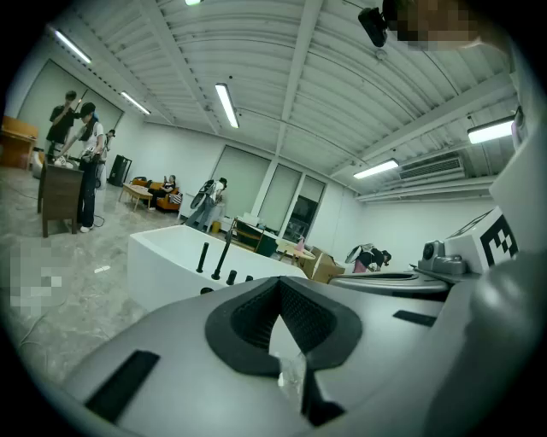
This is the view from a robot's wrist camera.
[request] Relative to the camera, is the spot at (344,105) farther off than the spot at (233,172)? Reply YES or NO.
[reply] NO
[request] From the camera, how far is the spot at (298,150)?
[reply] Around 3.23 m
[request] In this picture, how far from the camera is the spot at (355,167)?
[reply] Around 2.80 m
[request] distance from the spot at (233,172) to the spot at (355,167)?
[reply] Around 3.41 m
